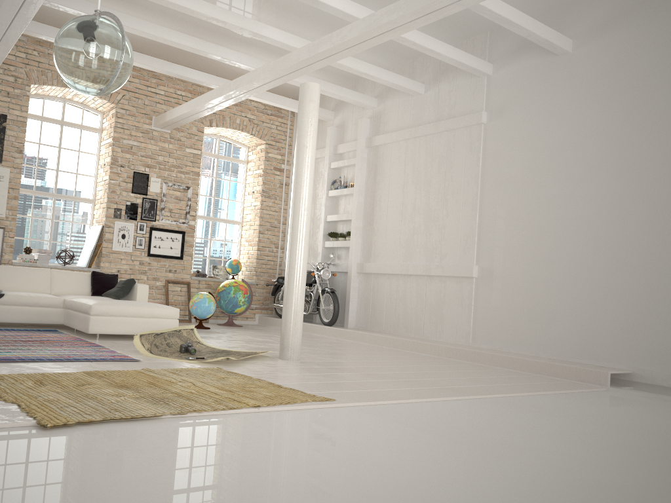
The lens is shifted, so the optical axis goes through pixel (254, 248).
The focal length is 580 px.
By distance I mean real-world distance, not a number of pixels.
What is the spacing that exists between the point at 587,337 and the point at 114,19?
21.0 ft

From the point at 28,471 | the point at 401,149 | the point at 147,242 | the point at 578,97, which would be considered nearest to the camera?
the point at 28,471

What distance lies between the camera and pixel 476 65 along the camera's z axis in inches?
326

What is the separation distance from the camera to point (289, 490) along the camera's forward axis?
2.35m

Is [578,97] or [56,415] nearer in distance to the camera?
[56,415]

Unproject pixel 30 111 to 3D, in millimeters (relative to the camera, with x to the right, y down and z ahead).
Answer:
(-3884, -2380, 10107)

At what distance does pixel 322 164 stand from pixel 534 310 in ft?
16.9

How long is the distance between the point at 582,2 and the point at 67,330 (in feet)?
25.8

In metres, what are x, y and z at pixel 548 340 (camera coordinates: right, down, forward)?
(3.71, 1.17, 7.38)

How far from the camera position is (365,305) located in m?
10.1

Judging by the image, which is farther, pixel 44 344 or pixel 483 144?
pixel 483 144

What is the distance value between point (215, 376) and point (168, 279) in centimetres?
603

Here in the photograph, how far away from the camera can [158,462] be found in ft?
8.44

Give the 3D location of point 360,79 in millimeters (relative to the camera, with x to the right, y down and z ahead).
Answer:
(1948, -3132, 10827)

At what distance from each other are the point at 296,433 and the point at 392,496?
952mm

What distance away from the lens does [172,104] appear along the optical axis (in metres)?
10.8

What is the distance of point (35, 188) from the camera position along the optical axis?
33.3 feet

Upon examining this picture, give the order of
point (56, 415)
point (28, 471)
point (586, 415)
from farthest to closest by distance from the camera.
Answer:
point (586, 415)
point (56, 415)
point (28, 471)

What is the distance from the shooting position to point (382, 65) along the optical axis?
1020 centimetres

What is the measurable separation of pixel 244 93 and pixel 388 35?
8.98 feet

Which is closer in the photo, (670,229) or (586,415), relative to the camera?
(586,415)

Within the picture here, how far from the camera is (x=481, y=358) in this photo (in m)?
7.49

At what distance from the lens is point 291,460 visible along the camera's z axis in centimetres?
276
